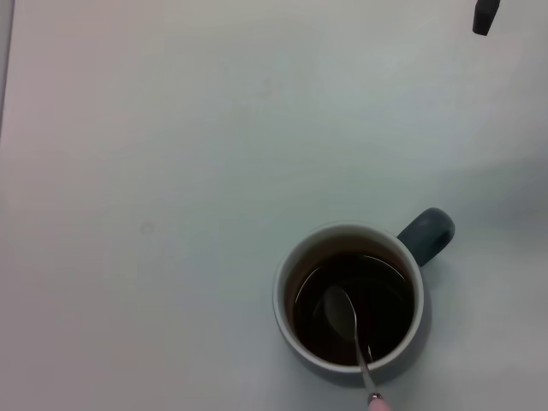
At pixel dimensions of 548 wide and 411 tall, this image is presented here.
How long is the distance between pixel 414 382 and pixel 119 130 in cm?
30.5

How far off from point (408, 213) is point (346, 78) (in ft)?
0.40

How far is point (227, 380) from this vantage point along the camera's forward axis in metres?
0.36

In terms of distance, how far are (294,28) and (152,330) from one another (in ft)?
0.88

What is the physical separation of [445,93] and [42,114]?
1.129 ft

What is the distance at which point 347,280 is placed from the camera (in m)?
0.34

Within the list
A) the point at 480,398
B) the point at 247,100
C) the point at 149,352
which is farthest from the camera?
the point at 247,100

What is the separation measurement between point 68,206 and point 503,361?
34.3 centimetres

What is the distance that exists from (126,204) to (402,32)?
259 mm

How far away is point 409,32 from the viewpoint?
0.41 meters

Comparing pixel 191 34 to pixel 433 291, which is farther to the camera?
pixel 191 34

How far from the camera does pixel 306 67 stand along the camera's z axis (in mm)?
425

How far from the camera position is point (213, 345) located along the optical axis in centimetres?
36.9

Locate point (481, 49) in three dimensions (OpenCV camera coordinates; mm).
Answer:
(160, -119, 395)

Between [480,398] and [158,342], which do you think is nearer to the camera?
[480,398]

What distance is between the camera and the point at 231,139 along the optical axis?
420mm

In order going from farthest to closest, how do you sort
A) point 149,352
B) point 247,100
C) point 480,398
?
point 247,100, point 149,352, point 480,398

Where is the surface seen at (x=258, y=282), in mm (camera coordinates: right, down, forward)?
(-7, 54, 376)

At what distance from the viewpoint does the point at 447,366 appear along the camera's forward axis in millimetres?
330

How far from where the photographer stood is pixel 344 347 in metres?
0.32

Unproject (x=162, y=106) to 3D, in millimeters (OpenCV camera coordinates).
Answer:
(-90, -86, 446)

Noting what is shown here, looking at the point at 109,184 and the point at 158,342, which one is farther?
the point at 109,184

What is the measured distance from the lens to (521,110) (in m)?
0.37
